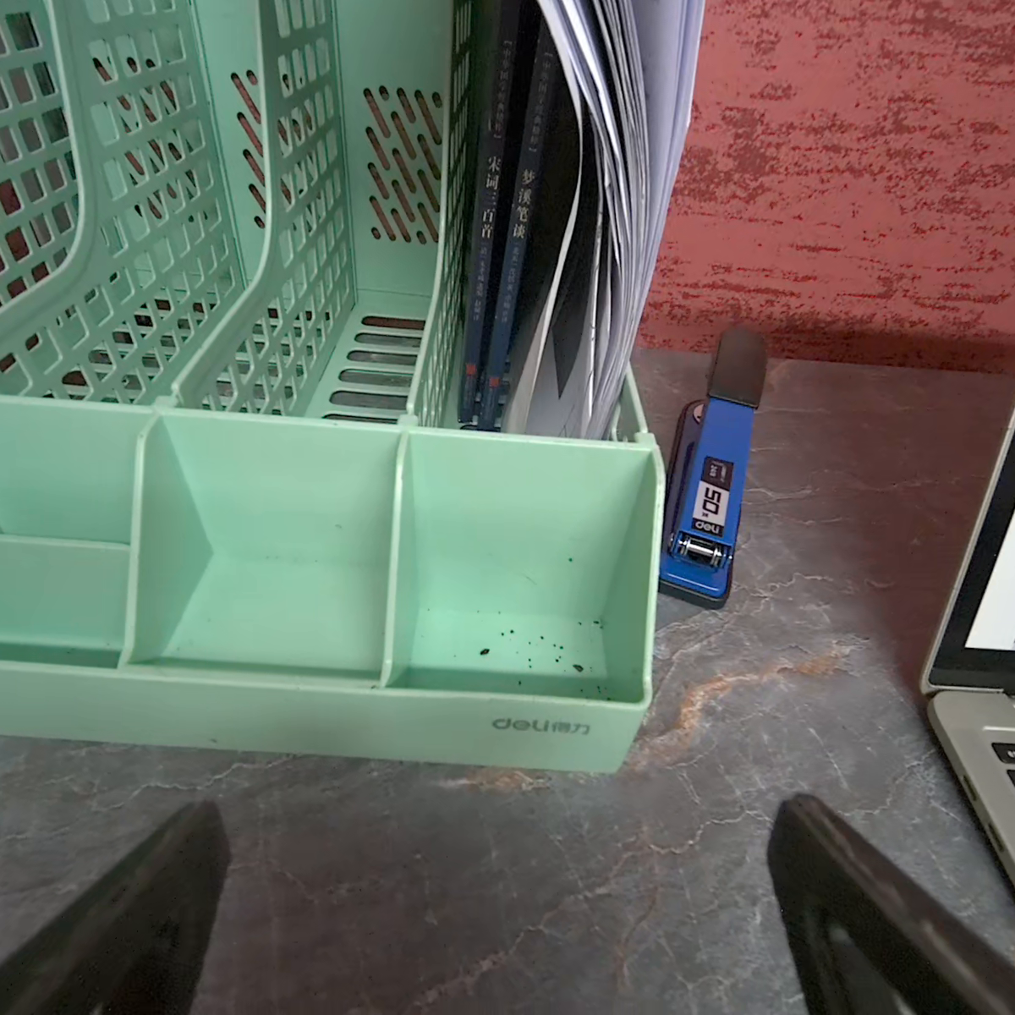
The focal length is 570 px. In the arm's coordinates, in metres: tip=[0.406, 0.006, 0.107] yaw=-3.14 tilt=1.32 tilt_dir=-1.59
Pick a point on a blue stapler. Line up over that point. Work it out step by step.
Blue stapler: at (715, 420)
Going straight down, the gripper lands at: (473, 979)
Gap right in the picture ≈ 0.109 m
Gap up in the picture ≈ 0.195 m
Picture right, in the arm's axes = (cos(yaw), sin(yaw)) = (cos(-3.14), sin(-3.14)) = (-1.000, -0.002)
Picture up, in the arm's axes = (-sin(yaw), cos(yaw)) = (0.002, -1.000)
Move = gap right × picture right + gap up × picture up = 0.109 × (-1.000, -0.002) + 0.195 × (0.002, -1.000) = (-0.109, -0.195) m
New position = tip + move = (0.406, 0.006) + (-0.109, -0.195) = (0.297, -0.189) m
Distance to move = √((-0.109)² + (-0.195)²) = 0.223 m
Already lined up (within 0.02 m)? 0.223 ≥ 0.02, so no
